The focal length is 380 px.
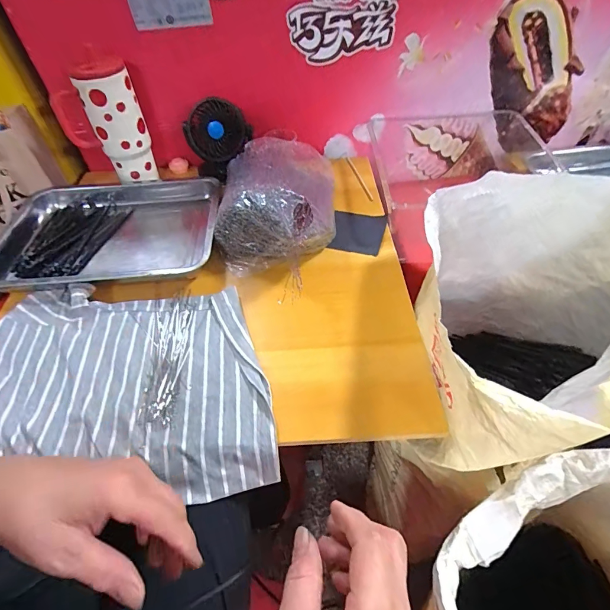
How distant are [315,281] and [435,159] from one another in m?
0.496

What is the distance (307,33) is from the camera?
2.109 feet

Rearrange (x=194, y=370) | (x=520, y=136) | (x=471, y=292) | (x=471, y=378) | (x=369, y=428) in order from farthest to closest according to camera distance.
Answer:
(x=520, y=136) > (x=471, y=292) > (x=194, y=370) > (x=369, y=428) > (x=471, y=378)

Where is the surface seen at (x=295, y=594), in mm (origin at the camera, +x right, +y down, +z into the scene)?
(-5, 163, 213)

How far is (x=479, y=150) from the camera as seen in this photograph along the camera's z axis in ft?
2.733

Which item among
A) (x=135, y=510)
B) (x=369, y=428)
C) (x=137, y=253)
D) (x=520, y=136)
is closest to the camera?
(x=135, y=510)

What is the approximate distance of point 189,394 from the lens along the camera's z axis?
45.2cm

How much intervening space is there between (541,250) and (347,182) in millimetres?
351

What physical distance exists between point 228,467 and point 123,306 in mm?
276

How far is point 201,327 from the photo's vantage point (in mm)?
521

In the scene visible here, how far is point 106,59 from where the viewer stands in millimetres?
596

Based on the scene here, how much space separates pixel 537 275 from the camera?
642mm

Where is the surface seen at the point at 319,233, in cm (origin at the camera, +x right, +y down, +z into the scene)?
(2.0, -9.9, 52.5)

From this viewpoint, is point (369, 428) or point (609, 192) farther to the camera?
point (609, 192)

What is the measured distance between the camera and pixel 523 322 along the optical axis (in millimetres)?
726

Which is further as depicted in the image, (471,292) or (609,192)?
(471,292)

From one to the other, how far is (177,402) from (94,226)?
1.293 ft

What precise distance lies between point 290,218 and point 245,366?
0.692 feet

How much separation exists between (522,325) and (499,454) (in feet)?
1.475

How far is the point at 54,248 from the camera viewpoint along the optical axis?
0.604 m

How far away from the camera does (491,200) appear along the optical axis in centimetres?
55.7

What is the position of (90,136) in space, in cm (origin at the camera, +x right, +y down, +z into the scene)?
(-37.6, -29.6, 66.5)

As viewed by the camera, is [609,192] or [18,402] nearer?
[18,402]
